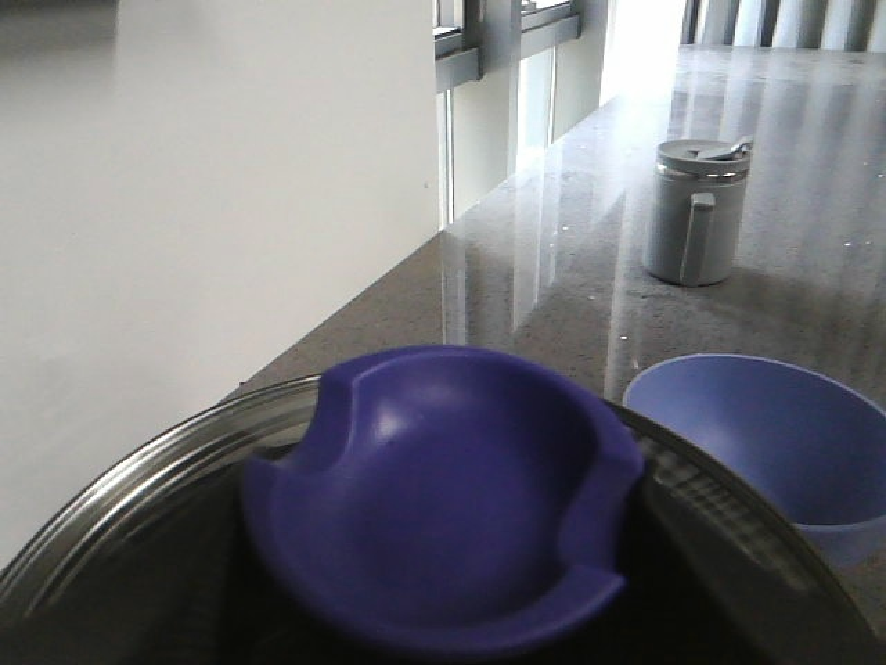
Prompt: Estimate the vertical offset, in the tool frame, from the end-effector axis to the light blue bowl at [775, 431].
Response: 5.8 inches down.

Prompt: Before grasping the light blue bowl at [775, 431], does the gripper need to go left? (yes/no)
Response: No.

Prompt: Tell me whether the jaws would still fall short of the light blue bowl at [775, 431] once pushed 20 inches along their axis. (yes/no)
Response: No.

